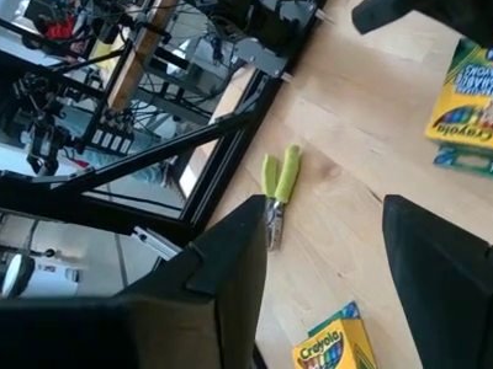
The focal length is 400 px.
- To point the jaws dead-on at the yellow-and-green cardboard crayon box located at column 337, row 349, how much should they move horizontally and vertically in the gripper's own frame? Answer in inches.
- 1.1 in to the right; 9.3 in down
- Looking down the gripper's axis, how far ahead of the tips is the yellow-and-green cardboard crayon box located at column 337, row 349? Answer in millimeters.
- 169 mm
